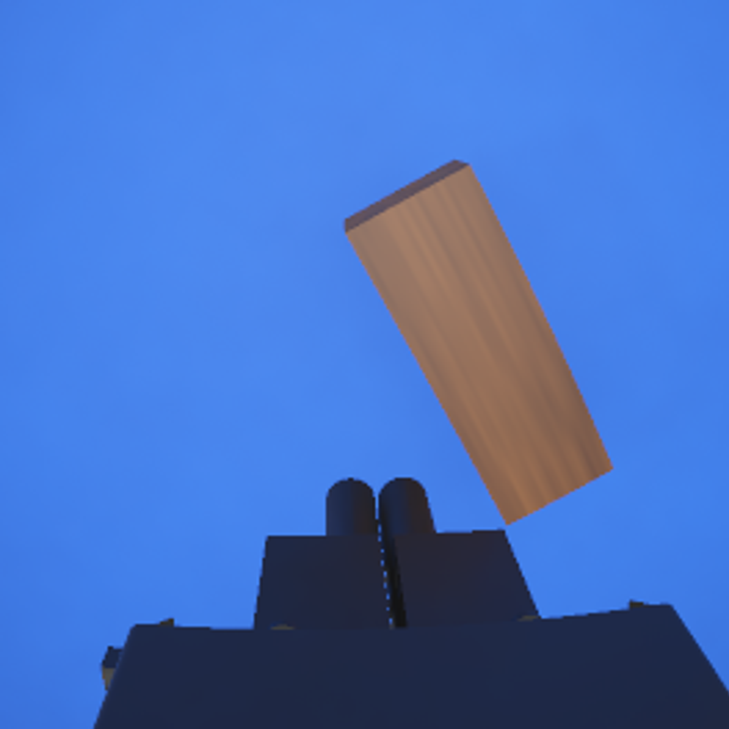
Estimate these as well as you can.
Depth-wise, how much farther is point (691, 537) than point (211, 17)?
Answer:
About 61 millimeters
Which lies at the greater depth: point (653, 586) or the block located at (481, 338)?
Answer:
Point (653, 586)
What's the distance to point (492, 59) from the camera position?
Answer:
About 176 millimeters
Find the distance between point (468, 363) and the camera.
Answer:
About 180 millimeters
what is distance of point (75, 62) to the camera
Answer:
About 171 millimeters
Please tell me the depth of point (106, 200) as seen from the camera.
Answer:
About 184 millimeters
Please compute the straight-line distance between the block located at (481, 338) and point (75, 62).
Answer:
About 131 millimeters
